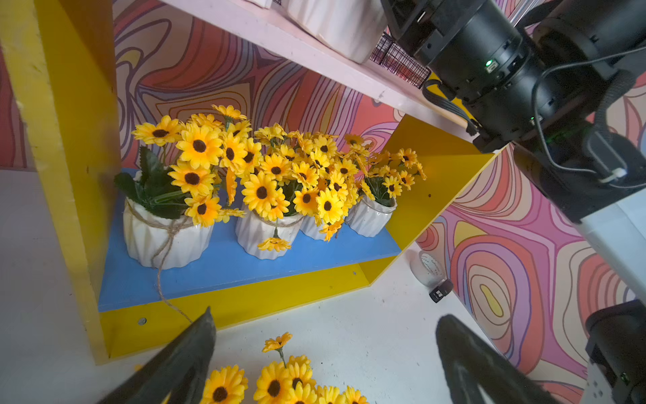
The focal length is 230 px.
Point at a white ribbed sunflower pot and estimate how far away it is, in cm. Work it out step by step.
Pixel: (254, 229)
Edge pixels: (235, 229), (294, 238)
Size in the image = sqrt((294 - 235)^2 + (238 - 229)^2) = 60 px
Real size: about 8.5 cm
Depth = focal length * real size / size in the image = 230 * 8.5 / 60 = 32.6 cm
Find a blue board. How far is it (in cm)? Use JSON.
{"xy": [225, 268], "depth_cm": 29.6}
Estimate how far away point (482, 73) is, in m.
0.18
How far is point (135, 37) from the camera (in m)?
0.40
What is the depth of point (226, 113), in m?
0.24
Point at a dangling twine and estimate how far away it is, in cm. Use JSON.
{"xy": [178, 225], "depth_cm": 22.9}
